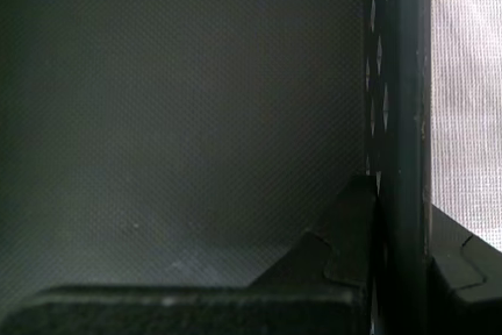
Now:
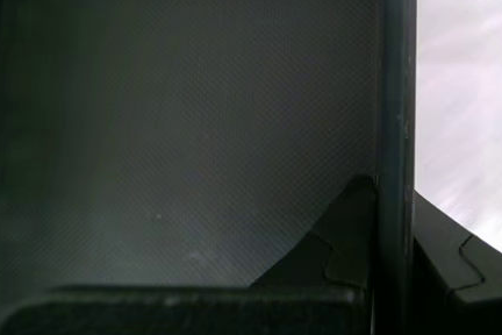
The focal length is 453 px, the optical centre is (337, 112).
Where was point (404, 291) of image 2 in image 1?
on the gripper
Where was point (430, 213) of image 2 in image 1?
on the gripper
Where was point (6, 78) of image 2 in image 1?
out of view
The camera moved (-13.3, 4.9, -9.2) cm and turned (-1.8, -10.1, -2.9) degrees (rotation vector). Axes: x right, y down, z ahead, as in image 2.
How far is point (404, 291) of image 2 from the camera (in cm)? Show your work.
In image 1: it moves with the camera, so can't triangulate
Depth ≈ 7.1 cm
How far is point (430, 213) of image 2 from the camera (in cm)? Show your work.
In image 1: it moves with the camera, so can't triangulate
Depth ≈ 8.3 cm
